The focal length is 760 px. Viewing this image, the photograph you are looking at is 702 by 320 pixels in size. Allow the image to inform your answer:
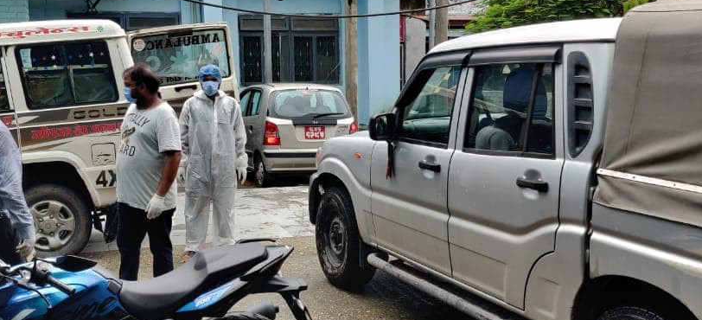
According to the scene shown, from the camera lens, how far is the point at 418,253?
472 centimetres

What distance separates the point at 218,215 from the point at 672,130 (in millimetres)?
4081

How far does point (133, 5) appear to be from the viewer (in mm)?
16167

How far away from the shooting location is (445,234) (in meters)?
4.35

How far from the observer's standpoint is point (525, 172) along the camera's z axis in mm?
3731

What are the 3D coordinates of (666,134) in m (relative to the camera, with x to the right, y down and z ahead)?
(1.23, -0.10, 3.11)

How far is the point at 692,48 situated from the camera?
9.94 ft

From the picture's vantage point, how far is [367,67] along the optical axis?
18003 mm

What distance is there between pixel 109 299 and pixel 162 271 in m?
2.00

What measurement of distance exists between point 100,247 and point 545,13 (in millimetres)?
12222

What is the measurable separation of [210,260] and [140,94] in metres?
1.99

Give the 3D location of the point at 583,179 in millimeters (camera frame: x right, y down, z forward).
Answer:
(1014, 85, 3433)

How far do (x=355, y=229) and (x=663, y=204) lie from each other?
2783 mm

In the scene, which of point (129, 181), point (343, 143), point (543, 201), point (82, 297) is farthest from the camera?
point (343, 143)

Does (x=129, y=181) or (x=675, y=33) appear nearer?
(x=675, y=33)

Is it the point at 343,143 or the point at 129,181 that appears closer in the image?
the point at 129,181

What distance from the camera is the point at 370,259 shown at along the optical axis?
5298mm

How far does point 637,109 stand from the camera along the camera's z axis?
10.6 ft

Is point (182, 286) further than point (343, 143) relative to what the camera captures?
No

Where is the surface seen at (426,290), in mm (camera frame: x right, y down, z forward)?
(443, 770, 4571)

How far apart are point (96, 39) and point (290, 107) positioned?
4869mm

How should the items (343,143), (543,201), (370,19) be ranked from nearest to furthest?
(543,201) → (343,143) → (370,19)

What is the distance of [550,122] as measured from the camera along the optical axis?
3.74 m
